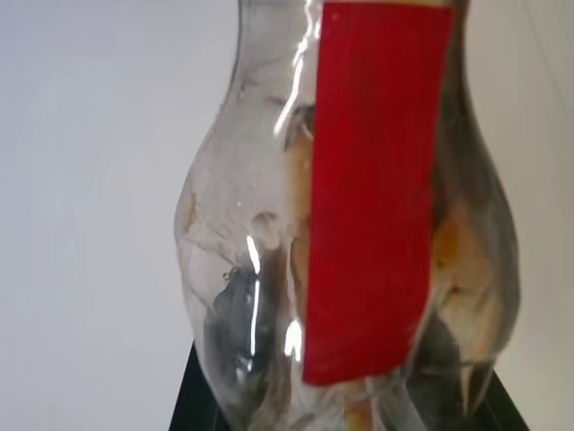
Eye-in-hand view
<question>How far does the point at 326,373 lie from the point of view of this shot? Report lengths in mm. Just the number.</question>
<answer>65</answer>
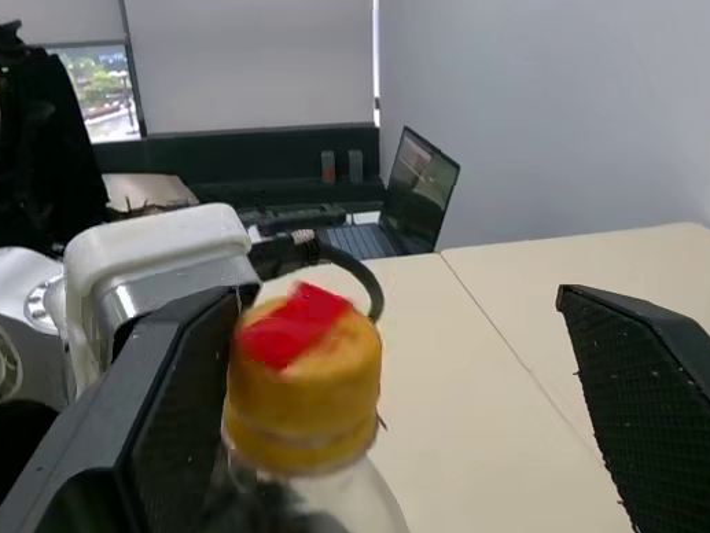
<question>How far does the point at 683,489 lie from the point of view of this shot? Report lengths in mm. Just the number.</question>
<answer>69</answer>
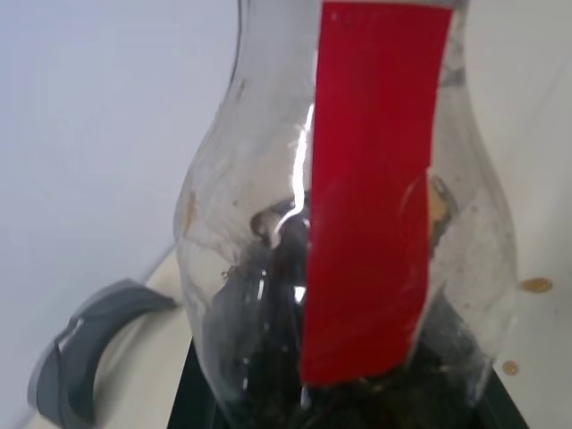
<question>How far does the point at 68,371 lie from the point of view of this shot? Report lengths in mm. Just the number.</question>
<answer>370</answer>
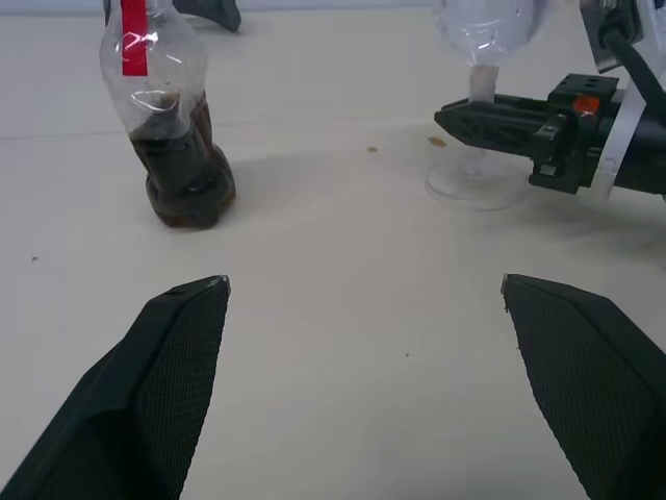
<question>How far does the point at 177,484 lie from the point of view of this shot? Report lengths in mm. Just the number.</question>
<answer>70</answer>
